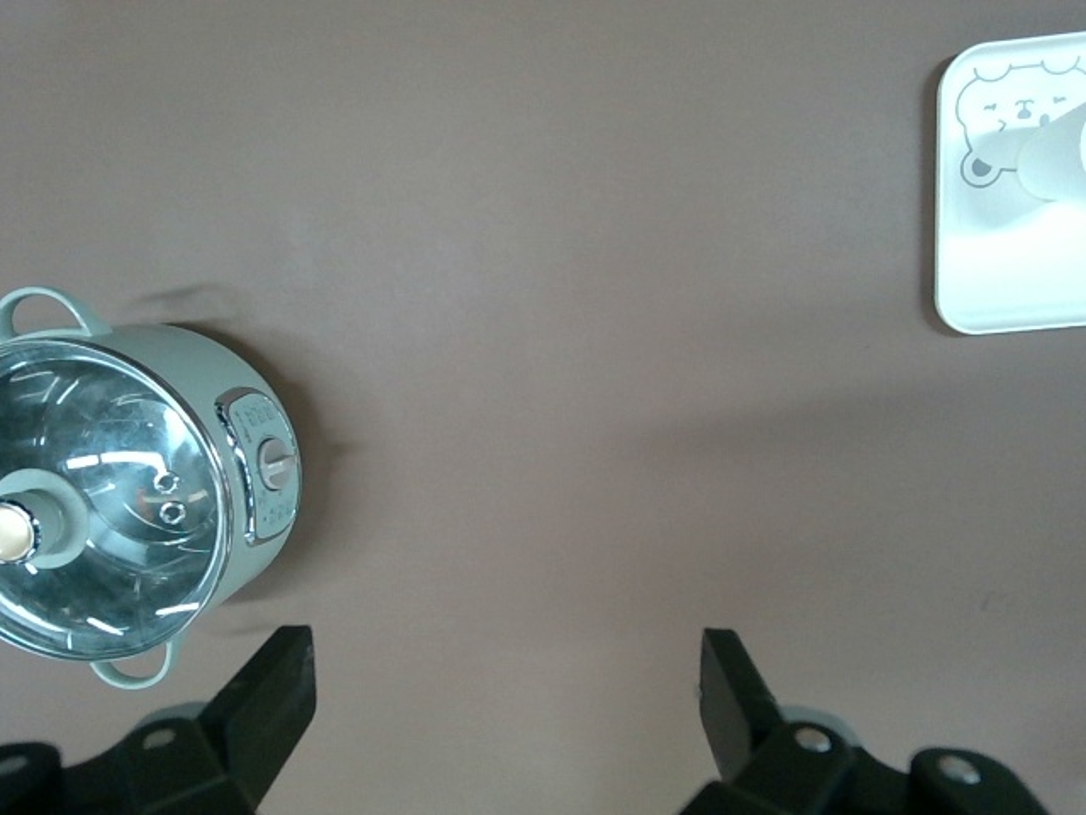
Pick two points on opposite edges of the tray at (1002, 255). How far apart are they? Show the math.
True size ≈ 22.2 cm
Edges: (1009, 41), (1009, 331)
Size in pixels = 331 - 41 = 290 px
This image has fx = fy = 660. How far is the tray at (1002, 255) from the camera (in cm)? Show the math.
Distance = focal length · true size / size in pixels = 660 · 22.2 / 290 = 50.5 cm
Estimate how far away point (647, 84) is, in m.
0.524
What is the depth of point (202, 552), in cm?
50.9
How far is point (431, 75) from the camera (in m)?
0.531
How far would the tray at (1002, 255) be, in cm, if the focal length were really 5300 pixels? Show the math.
Distance = focal length · true size / size in pixels = 5300 · 22.2 / 290 = 405.7 cm
